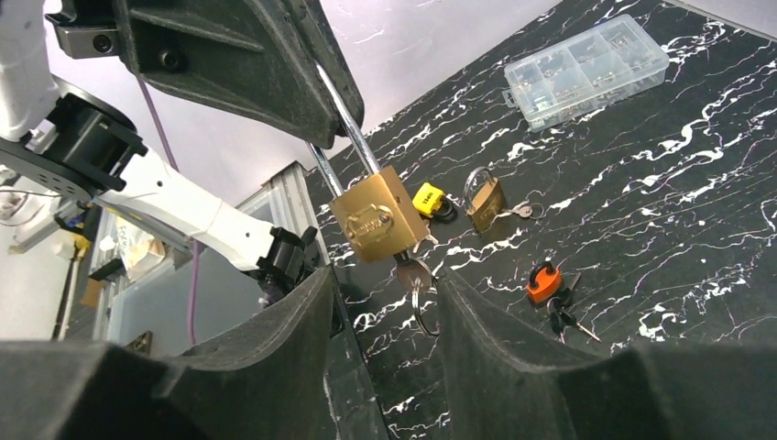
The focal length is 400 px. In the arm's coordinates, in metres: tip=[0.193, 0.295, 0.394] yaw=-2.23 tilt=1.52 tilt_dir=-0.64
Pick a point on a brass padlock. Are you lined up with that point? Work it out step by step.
Brass padlock: at (484, 205)
Going straight down, the gripper lands at: (368, 271)
Gap right in the picture ≈ 0.009 m
Gap up in the picture ≈ 0.271 m
Picture right, in the arm's axes = (cos(yaw), sin(yaw)) = (cos(-2.23), sin(-2.23)) = (-0.612, -0.790)
Picture up, in the arm's axes = (-sin(yaw), cos(yaw)) = (0.790, -0.612)
Move = gap right × picture right + gap up × picture up = 0.009 × (-0.612, -0.790) + 0.271 × (0.790, -0.612) = (0.209, -0.173) m
Target = tip + move = (0.193, 0.295) + (0.209, -0.173) = (0.402, 0.122) m
Length of the move = √(0.209² + (-0.173)²) = 0.271 m
Lined up (within 0.02 m)? 0.271 ≥ 0.02, so no
